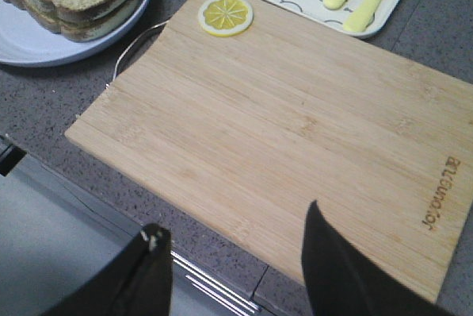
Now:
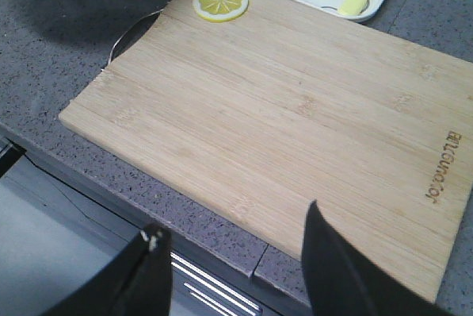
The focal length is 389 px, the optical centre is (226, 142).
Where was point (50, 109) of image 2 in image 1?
[56, 123]
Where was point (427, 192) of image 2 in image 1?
[424, 219]
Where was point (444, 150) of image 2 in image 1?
[443, 176]
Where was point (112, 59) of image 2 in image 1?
[117, 75]
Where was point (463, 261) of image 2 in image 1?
[456, 287]
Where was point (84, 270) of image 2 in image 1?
[88, 256]
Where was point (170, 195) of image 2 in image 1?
[174, 214]
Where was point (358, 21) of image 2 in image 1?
[363, 37]
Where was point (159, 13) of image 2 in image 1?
[164, 25]
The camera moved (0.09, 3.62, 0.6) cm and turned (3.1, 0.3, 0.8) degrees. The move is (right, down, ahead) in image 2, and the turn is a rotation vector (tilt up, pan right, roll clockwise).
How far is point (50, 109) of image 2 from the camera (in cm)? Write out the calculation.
Same point in image 1: (56, 123)
Lens distortion: small
Corrected for the turn = (56, 123) rotated by (-3.1, -0.3, -0.8) degrees = (54, 146)
Shift in y = 146 - 109 = 37 px
Pixels from centre = 146 - 142 = 4 px
Depth = (focal length * move down - pixels from centre * move ahead) / shift = (389 * 3.62 - 4 * 0.6) / 37 = (1408.18 - 2.4) / 37 = 1405.78 / 37 = 38.0 cm
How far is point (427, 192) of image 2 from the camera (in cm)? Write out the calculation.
Same point in image 1: (424, 219)
Lens distortion: small
Corrected for the turn = (424, 219) rotated by (-3.1, -0.3, -0.8) degrees = (425, 238)
Shift in y = 238 - 192 = 46 px
Pixels from centre = 238 - 142 = 96 px
Depth = (focal length * move down - pixels from centre * move ahead) / shift = (389 * 3.62 - 96 * 0.6) / 46 = (1408.18 - 57.6) / 46 = 1350.58 / 46 = 29.4 cm
